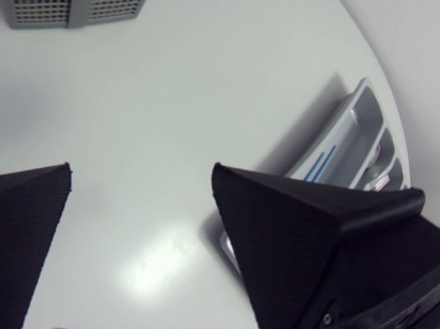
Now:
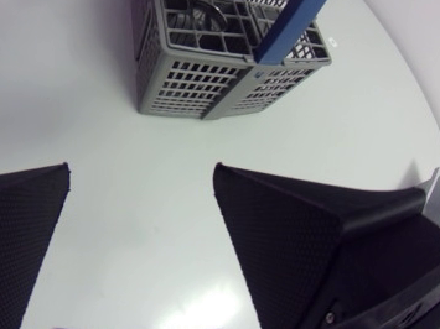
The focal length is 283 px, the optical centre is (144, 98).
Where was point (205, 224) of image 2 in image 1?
[76, 125]
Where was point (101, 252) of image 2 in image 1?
out of view
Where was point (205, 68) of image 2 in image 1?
out of view
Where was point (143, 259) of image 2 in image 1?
[18, 161]
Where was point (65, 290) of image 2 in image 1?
out of view
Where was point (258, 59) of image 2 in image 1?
out of view
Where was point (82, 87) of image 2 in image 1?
out of view
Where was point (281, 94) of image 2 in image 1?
out of view
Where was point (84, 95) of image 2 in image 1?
out of view
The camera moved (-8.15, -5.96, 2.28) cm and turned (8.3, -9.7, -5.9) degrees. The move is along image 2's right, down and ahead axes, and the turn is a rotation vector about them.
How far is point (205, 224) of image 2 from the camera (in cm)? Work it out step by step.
In image 1: (76, 125)
Lens distortion: too large to triangulate
Estimated depth ≈ 24.3 cm
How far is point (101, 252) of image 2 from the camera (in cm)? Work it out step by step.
In image 1: out of view, so can't triangulate
Estimated depth ≈ 21.8 cm
